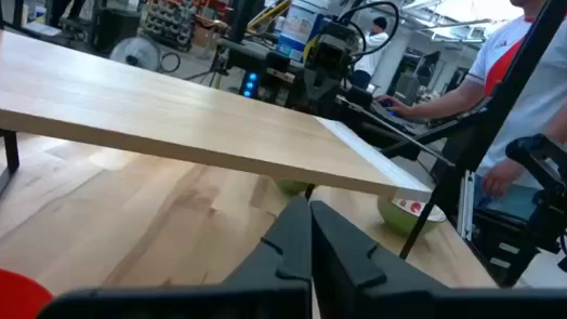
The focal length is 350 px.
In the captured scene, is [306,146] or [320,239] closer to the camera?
[320,239]

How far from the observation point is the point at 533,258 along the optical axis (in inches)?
36.65

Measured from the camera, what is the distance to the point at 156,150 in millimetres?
233

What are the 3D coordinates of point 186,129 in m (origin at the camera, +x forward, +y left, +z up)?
(0.271, 0.075, 0.024)

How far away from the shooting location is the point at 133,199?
0.418 m

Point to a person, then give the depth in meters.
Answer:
(554,75), 0.787 meters

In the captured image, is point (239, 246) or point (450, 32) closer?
point (239, 246)

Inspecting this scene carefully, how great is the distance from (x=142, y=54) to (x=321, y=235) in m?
3.072

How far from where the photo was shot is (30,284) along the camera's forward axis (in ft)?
0.762

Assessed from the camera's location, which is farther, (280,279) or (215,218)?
(215,218)

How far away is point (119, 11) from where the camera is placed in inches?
121.89

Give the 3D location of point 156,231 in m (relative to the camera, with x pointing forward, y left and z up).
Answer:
(0.387, 0.141, -0.080)

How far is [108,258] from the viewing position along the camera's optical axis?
0.329 meters

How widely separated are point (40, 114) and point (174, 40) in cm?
348.0

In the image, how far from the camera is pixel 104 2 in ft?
10.644

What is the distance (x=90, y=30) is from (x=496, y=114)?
3383 millimetres

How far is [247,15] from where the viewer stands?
1.169 metres

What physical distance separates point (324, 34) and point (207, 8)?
323.3 centimetres
